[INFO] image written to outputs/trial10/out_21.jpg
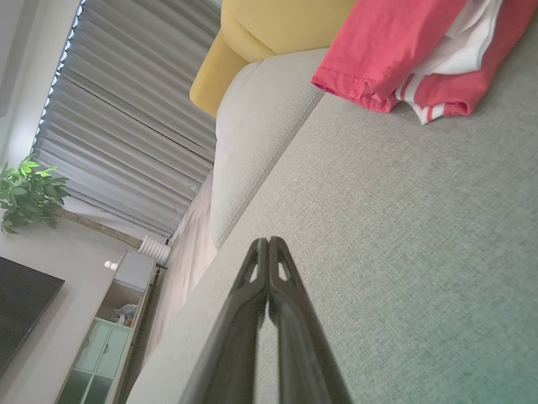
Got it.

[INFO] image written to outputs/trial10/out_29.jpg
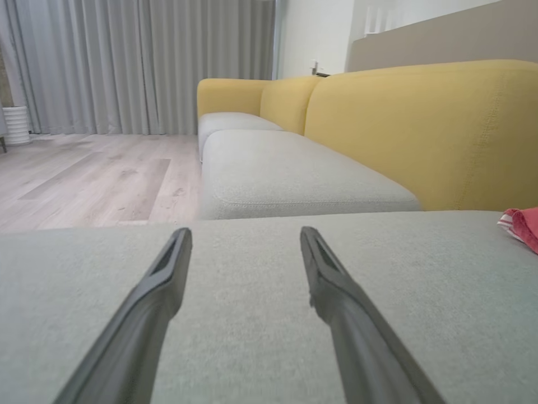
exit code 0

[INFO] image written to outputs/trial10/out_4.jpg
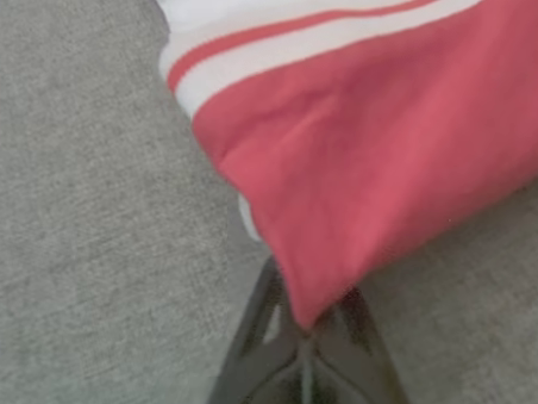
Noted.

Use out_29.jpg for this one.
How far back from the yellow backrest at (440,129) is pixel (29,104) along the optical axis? 221 centimetres
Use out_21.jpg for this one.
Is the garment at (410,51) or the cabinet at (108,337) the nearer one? the garment
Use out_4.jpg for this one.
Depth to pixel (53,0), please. 20 centimetres
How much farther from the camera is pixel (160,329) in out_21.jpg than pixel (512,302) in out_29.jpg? 184 centimetres
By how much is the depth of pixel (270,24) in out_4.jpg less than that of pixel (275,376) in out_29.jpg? 6 centimetres
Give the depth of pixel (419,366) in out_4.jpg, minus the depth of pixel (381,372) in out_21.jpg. -4 centimetres
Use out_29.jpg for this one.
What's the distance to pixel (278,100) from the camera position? 214 centimetres
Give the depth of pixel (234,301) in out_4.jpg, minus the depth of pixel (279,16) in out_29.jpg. -305 centimetres
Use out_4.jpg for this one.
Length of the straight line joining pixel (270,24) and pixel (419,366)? 8 centimetres
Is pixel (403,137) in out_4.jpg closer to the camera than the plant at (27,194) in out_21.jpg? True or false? true
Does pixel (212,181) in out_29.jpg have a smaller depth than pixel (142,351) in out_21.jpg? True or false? true
